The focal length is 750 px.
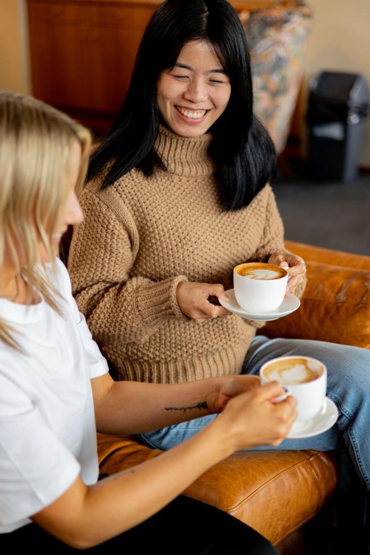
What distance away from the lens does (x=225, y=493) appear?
133 cm

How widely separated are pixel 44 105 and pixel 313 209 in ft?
11.7

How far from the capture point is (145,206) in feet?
5.11

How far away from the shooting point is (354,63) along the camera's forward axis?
4.72 m

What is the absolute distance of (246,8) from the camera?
501cm

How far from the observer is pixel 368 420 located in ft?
4.98

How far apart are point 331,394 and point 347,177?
3.45 metres

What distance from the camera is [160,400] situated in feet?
4.30

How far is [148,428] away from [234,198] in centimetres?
58

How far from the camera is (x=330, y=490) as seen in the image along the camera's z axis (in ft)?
5.13

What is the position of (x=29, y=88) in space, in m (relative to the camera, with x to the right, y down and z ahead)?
(-1.36, -1.65, 6.51)

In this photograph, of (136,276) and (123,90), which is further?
(123,90)

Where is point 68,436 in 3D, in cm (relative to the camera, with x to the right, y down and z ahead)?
(-17, 23, 110)

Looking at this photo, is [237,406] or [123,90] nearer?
[237,406]

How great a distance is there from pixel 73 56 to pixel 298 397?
18.0 feet

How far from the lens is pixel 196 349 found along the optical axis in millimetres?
1580

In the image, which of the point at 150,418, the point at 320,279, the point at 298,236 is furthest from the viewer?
the point at 298,236

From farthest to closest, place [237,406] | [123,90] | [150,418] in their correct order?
[123,90] → [150,418] → [237,406]

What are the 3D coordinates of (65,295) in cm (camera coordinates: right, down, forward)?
(-19, 3, 120)

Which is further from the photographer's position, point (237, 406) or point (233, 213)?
point (233, 213)

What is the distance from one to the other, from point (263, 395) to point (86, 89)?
5426 mm

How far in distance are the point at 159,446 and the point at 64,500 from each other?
588 millimetres

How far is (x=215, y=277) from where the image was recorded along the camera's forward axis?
164 cm
